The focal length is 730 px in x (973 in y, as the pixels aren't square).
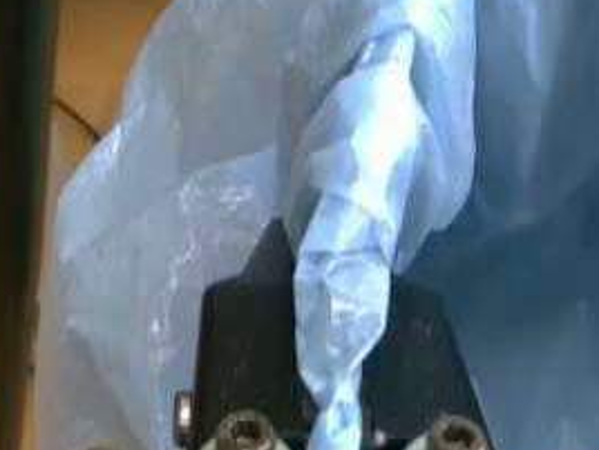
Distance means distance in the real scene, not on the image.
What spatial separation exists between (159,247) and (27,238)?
390 millimetres

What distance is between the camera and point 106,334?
145 mm

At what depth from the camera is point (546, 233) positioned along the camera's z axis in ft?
0.697

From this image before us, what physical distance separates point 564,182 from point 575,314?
0.038 m

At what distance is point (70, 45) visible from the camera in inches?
43.28

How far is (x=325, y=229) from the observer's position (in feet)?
0.325

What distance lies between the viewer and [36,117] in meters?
0.449

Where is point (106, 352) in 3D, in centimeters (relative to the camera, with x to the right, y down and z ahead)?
(-3.9, 1.9, 14.4)

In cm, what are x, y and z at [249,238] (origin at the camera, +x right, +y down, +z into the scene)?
(-1.0, 0.2, 13.6)

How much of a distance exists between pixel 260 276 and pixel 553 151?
4.32 inches

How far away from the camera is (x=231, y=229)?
138 millimetres

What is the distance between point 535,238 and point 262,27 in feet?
0.354

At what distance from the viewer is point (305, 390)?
10.0 centimetres

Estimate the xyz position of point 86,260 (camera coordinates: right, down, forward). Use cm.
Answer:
(-4.6, 0.6, 15.3)

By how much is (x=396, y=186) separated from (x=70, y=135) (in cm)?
99.1

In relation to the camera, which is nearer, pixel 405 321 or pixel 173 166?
pixel 405 321

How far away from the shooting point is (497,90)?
17.0 centimetres

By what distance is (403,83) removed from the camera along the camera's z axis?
108 mm
